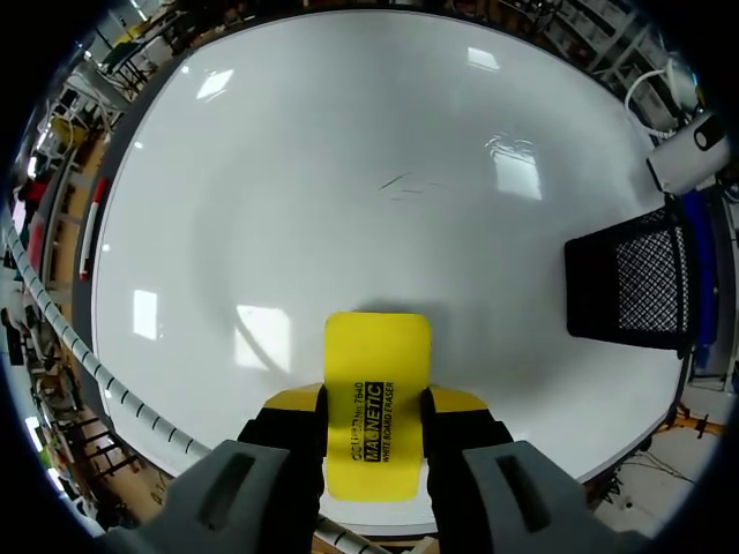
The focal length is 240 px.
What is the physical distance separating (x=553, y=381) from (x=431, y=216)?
14.7 centimetres

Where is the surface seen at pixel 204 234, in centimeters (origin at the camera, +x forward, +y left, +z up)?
(14.1, 12.2, 3.4)

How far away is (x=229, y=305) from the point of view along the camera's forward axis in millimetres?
137

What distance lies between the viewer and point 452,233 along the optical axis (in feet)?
0.461

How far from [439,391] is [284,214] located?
0.433 ft

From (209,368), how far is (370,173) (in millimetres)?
171

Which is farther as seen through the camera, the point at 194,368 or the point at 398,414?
the point at 194,368

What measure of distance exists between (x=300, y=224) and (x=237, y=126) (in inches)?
4.74

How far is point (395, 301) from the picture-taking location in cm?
13.7

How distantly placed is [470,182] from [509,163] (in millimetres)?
43

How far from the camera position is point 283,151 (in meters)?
0.147

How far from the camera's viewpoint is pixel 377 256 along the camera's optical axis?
5.49 inches

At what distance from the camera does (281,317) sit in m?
0.136

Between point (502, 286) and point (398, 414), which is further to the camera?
point (502, 286)

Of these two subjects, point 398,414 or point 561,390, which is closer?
point 398,414

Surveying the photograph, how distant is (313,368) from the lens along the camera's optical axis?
0.133 metres

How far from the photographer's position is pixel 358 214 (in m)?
0.142

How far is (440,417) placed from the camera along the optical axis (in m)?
0.072

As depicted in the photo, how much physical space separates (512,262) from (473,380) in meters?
0.078

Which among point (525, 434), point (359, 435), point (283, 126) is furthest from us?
point (283, 126)

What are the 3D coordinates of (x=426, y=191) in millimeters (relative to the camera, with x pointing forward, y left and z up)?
(143, -32, 57)

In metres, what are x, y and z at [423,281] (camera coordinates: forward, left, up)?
(0.138, -0.027, 0.001)

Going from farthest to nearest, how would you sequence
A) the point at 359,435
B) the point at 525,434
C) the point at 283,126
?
the point at 283,126, the point at 525,434, the point at 359,435
